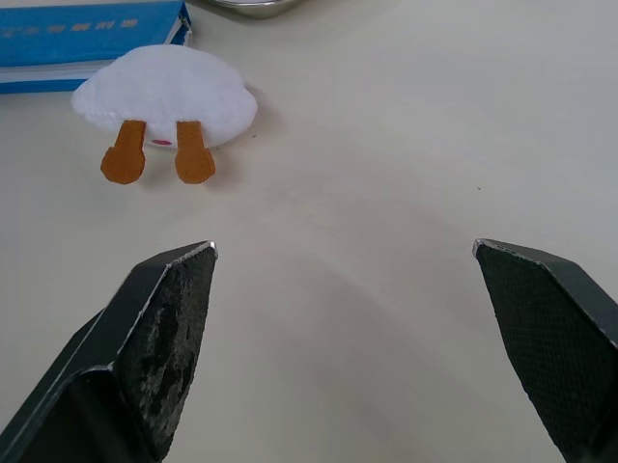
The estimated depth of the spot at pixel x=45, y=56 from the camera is 24.9cm.
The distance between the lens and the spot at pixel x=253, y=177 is 20.7cm.
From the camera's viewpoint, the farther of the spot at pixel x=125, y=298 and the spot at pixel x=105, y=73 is the spot at pixel x=105, y=73.
